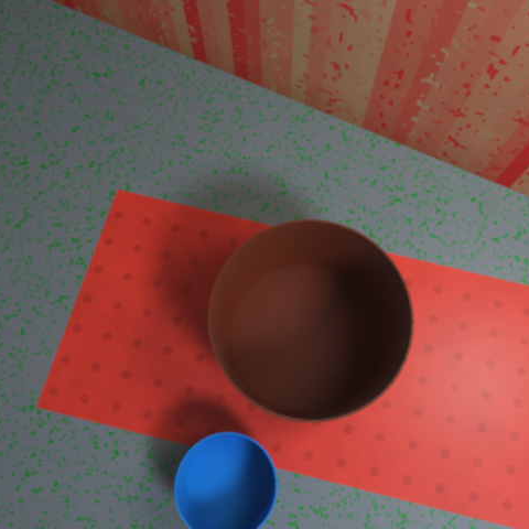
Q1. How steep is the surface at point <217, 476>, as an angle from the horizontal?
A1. approximately 0 degrees

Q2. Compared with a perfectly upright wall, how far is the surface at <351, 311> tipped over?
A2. approximately 90 degrees

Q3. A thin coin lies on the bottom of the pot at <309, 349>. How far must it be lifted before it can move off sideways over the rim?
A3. approximately 10.2 centimeters

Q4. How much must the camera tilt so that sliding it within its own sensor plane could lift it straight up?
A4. approximately 72 degrees

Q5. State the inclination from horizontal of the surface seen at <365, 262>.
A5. approximately 86 degrees

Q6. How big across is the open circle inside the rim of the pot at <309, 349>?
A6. approximately 17.6 centimeters

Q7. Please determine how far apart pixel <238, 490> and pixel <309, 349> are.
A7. approximately 15.3 centimeters

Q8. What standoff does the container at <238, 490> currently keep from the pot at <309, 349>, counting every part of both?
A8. approximately 2.7 centimeters

